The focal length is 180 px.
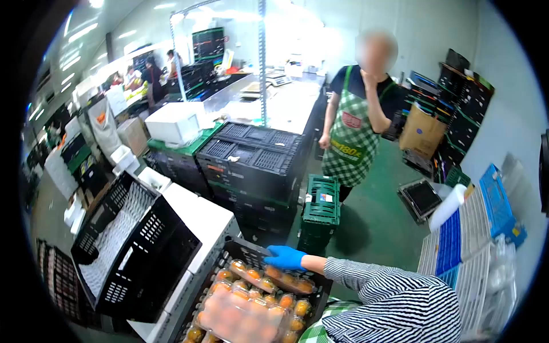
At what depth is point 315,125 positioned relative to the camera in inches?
94.56

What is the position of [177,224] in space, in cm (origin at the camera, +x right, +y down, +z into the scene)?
(-47.2, 22.2, 62.8)

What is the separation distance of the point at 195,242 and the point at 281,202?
1.875ft

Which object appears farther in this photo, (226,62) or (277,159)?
(226,62)

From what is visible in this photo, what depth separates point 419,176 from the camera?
2.33 m

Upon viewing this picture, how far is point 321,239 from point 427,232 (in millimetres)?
1686

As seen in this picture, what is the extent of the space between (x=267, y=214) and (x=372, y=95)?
109.0 cm

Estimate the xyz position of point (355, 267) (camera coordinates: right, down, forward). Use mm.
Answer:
(160, 218, 341)

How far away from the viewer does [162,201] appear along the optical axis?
538 mm

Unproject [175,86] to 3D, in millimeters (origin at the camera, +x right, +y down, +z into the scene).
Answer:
(-2392, -1875, 2854)

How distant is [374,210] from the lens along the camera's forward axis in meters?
2.15

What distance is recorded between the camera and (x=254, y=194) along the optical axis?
1127 millimetres

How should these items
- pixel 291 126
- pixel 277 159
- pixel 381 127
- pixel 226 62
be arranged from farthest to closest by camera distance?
1. pixel 226 62
2. pixel 291 126
3. pixel 277 159
4. pixel 381 127

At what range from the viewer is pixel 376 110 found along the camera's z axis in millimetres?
770

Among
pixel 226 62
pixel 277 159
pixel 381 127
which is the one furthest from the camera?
pixel 226 62

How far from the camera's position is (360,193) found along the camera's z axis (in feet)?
7.60

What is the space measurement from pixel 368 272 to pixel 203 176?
1.24 meters

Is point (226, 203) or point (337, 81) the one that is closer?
point (337, 81)

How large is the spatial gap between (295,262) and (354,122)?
0.87m

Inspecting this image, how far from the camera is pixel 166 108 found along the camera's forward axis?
111.6cm

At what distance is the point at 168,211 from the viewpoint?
57.2 centimetres

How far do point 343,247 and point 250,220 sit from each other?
3.374ft
